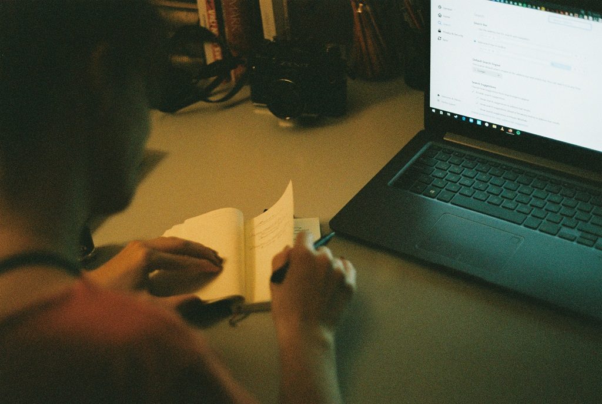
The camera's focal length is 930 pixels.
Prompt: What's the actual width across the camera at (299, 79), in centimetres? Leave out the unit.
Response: 13.5

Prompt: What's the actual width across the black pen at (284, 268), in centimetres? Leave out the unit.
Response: 0.9

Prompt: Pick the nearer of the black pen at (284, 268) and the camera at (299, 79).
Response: black pen

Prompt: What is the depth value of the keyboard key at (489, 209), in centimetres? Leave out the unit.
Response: 106.1

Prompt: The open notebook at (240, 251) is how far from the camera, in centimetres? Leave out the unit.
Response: 103.5

